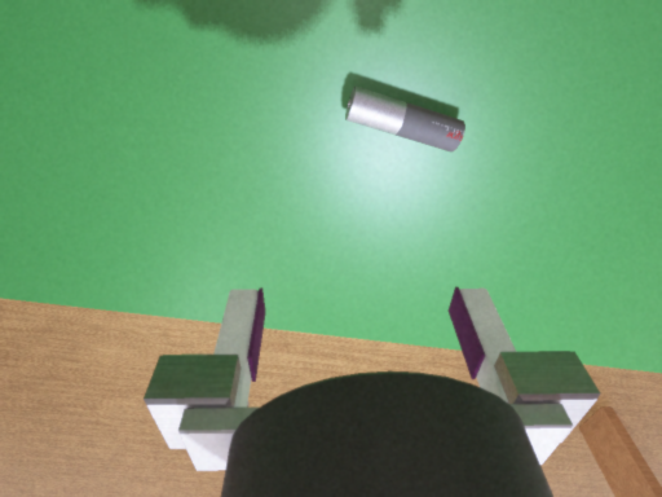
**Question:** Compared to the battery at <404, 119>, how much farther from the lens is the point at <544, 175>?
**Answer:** roughly 41 millimetres

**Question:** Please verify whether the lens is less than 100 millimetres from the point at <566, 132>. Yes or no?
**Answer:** no

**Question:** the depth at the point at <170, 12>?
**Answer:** roughly 193 millimetres

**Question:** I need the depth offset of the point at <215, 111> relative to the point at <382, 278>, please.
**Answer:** roughly -80 millimetres

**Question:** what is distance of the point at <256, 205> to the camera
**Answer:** roughly 261 millimetres

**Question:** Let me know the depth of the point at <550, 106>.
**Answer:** roughly 223 millimetres

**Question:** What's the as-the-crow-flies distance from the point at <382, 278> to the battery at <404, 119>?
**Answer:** roughly 132 millimetres

